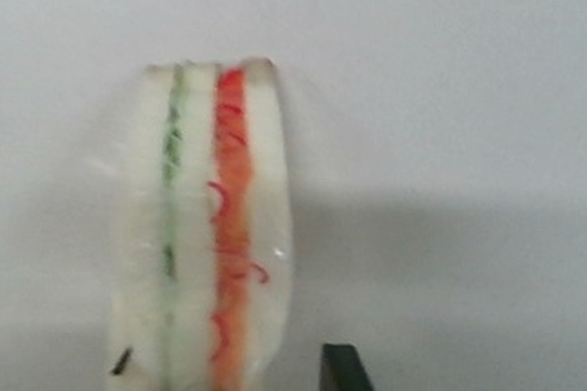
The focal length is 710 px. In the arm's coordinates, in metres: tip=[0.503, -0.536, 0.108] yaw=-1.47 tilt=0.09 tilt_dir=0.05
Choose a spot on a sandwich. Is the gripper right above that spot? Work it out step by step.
Sandwich: at (200, 295)
Going straight down, the gripper lands at: (163, 300)
Error right in the image ~ 0.011 m
Error up in the image ~ 0.001 m
Image right, in the arm's axes = (cos(yaw), sin(yaw)) = (cos(-1.47), sin(-1.47)) = (0.101, -0.995)
Image up, in the arm's axes = (-sin(yaw), cos(yaw)) = (0.995, 0.101)
Move = error right * image right + error up * image up = 0.011 * (0.101, -0.995) + 0.001 * (0.995, 0.101) = (0.002, -0.011) m
Target = tip + move = (0.503, -0.536) + (0.002, -0.011) = (0.505, -0.547) m
Distance to move = sqrt(0.002**2 + (-0.011)**2) = 0.011 m
Lined up (within 0.02 m)? 0.011 < 0.02, so yes
